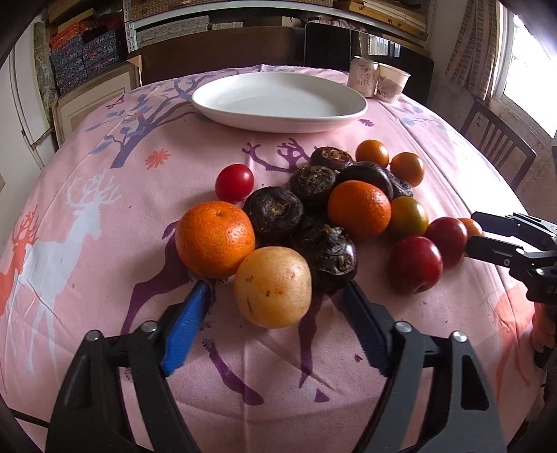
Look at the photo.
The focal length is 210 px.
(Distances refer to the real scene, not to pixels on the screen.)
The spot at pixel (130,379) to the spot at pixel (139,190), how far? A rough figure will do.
16 centimeters.
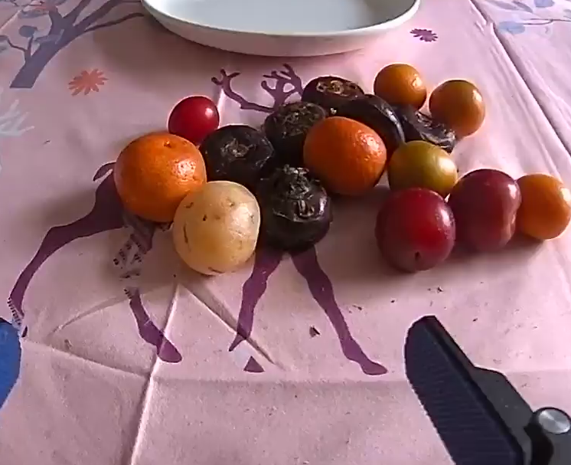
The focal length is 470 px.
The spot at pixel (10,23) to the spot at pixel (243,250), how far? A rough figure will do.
40 centimeters.
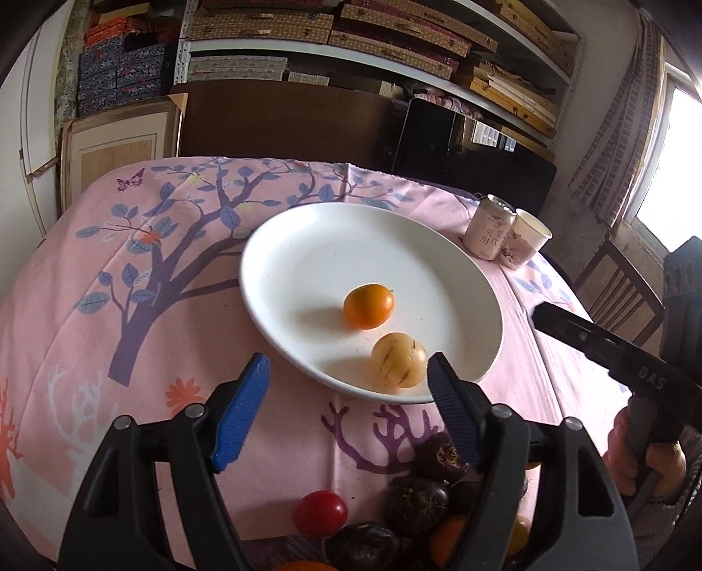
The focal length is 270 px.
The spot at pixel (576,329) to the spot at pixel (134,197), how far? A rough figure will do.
52 centimeters.
